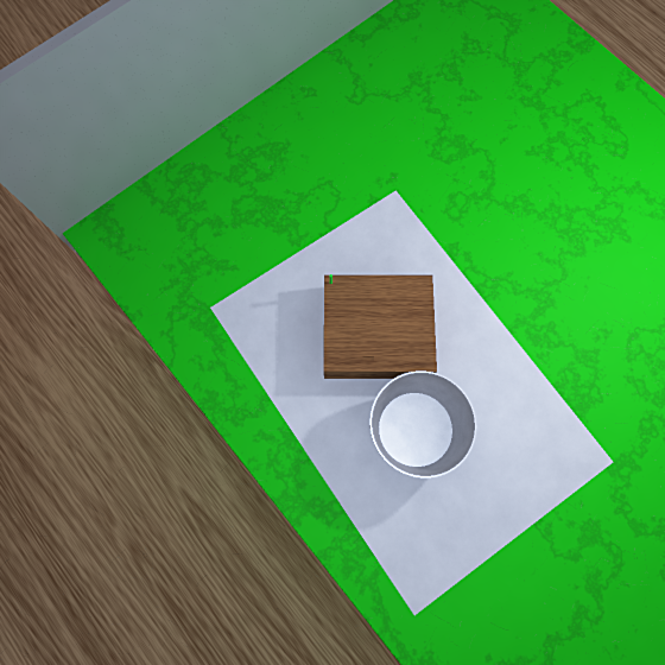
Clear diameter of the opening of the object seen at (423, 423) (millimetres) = 173
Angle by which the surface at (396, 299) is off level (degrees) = 0
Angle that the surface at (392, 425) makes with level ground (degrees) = 0
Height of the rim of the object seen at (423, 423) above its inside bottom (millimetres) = 94
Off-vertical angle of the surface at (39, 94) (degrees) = 0
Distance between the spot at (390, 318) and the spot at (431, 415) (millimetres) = 195
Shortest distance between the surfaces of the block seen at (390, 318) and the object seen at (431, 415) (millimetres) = 8
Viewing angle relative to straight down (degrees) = 16
